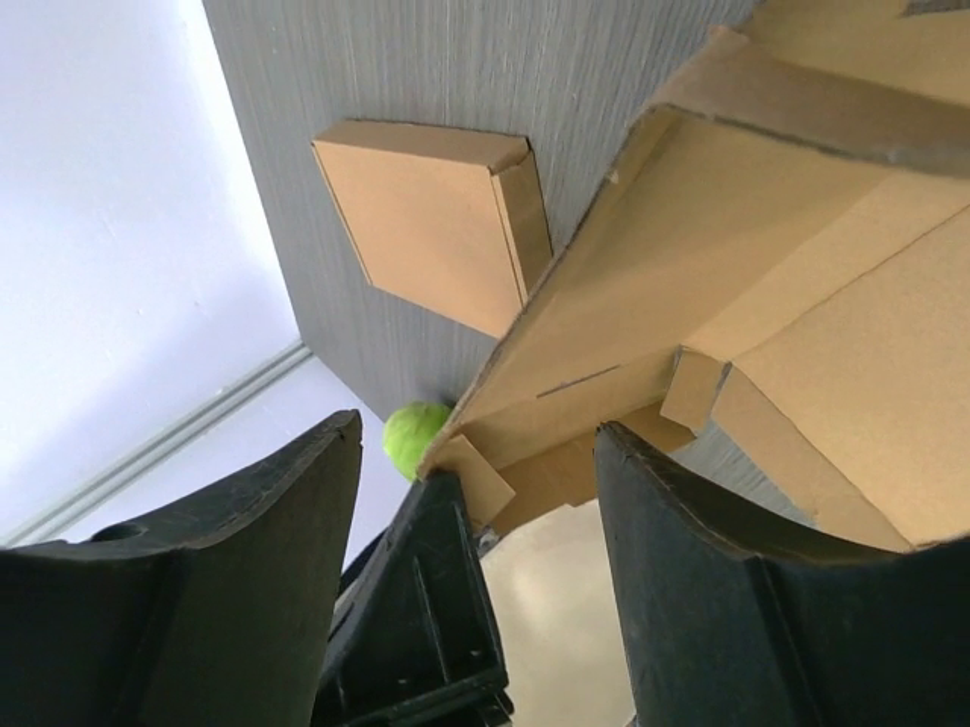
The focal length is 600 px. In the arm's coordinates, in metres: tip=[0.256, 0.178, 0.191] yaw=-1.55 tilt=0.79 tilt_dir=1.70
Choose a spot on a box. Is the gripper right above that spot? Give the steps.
Box: at (440, 205)
Where the gripper would land: (811, 147)
Error right in the picture ≈ -0.177 m
Error up in the picture ≈ -0.112 m
Picture right, in the arm's axes = (cos(yaw), sin(yaw)) = (cos(-1.55), sin(-1.55)) = (0.021, -1.000)
Picture up, in the arm's axes = (-sin(yaw), cos(yaw)) = (1.000, 0.021)
Move = error right × picture right + error up × picture up = -0.177 × (0.021, -1.000) + (-0.112) × (1.000, 0.021) = (-0.116, 0.175) m
Target = tip + move = (0.256, 0.178) + (-0.116, 0.175) = (0.140, 0.353) m
Length of the move = √((-0.116)² + 0.175²) = 0.210 m
Lined up (within 0.02 m)? 0.210 ≥ 0.02, so no
